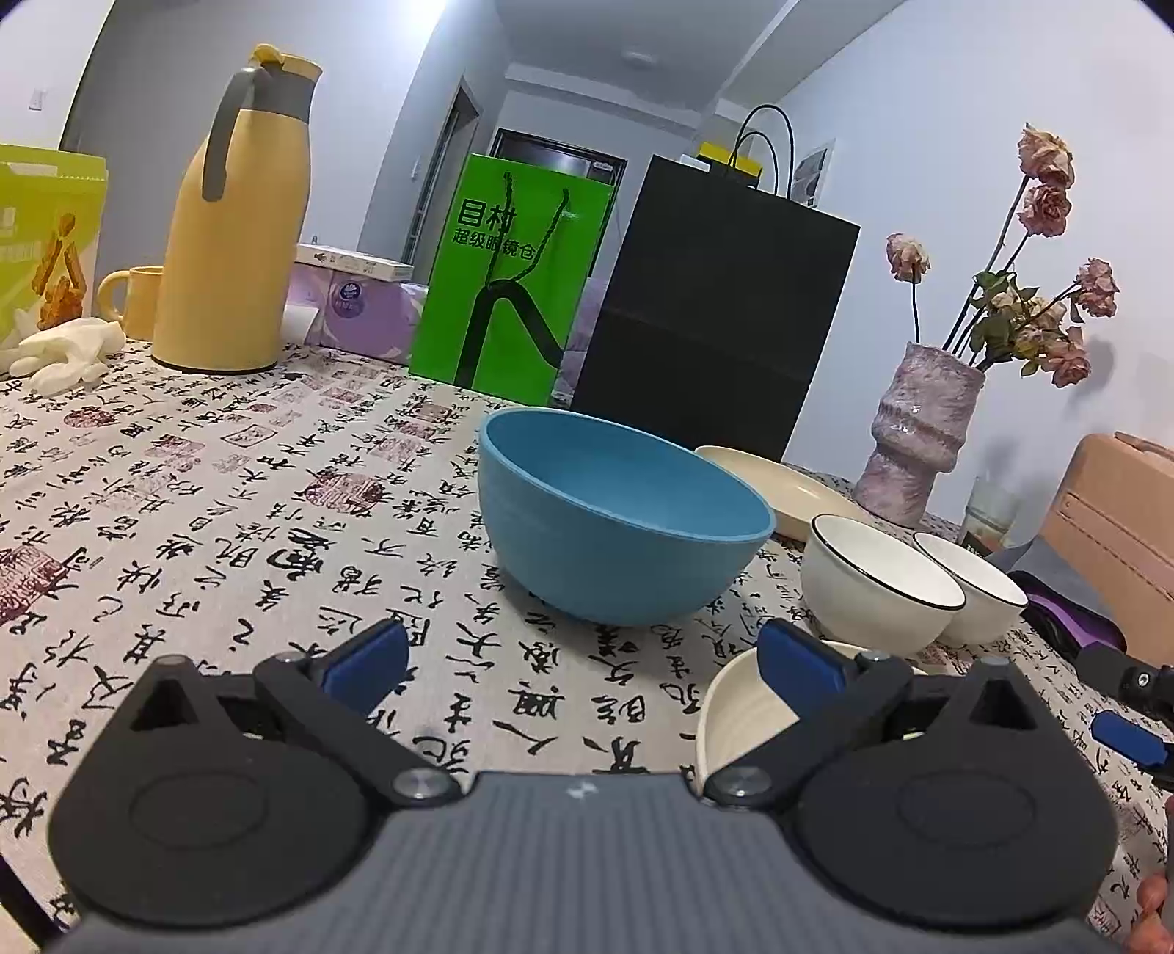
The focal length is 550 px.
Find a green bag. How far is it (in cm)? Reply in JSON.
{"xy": [519, 243], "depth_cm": 59.3}
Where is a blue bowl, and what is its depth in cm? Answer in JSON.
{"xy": [621, 528], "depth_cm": 20.7}
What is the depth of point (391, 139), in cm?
237.6
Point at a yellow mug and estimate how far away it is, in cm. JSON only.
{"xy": [136, 316], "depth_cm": 45.2}
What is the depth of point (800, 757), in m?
0.064
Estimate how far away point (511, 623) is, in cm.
24.9
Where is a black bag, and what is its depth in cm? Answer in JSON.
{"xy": [727, 279], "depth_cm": 59.2}
